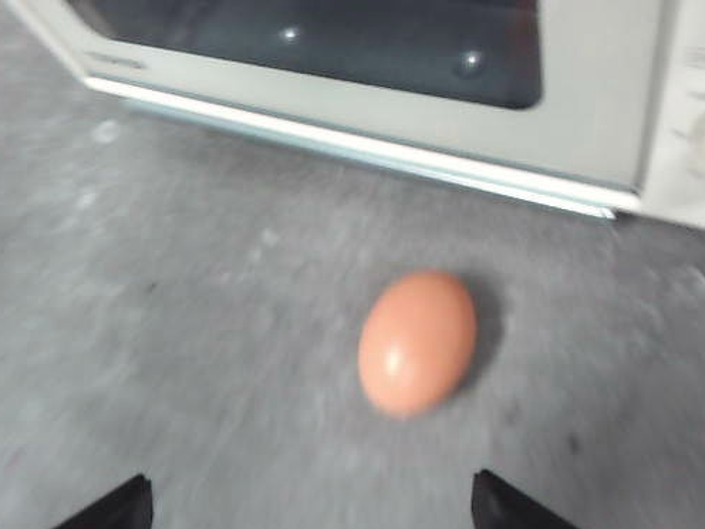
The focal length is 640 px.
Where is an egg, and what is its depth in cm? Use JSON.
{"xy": [418, 340], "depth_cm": 24.2}
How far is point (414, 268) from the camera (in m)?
0.29
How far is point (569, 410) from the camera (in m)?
0.25
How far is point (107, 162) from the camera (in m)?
0.38
